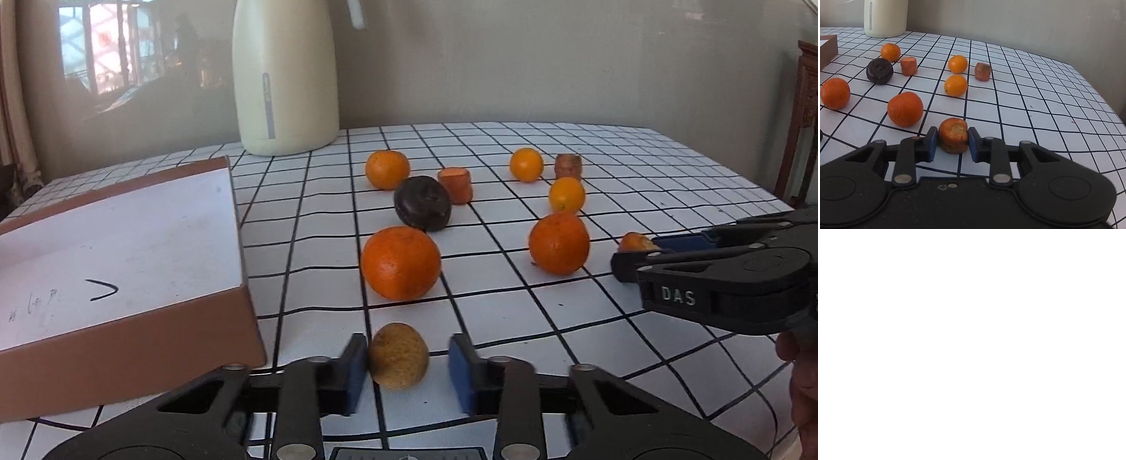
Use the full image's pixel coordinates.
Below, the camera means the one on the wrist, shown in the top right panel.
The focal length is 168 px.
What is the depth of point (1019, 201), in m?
0.04
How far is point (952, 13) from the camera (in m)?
0.50
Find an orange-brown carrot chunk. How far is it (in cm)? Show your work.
Position in the image: (953, 134)
Opposite edges: (952, 117), (953, 154)
Span in the image = sqrt((953 - 952)**2 + (154 - 117)**2) = 37 px
Real span ~ 3.6 cm
Distance = focal length * real span / span in the image = 168 * 3.6 / 37 = 16.3 cm
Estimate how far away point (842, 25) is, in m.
0.55
